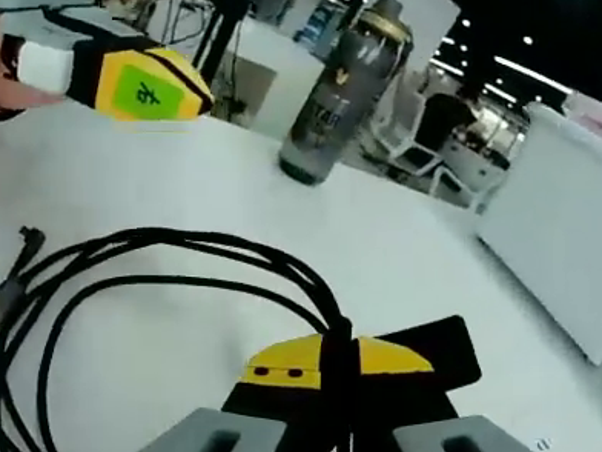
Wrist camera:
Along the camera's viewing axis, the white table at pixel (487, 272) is 44 centimeters out.
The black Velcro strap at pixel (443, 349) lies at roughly 11 centimeters from the camera.
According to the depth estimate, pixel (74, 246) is 16 centimeters from the camera.
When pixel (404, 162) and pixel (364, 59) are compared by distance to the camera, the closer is pixel (364, 59).
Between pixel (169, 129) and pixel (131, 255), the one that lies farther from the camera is pixel (169, 129).
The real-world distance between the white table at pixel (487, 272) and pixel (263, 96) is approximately 167 centimeters.
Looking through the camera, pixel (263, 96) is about 179 centimeters away.
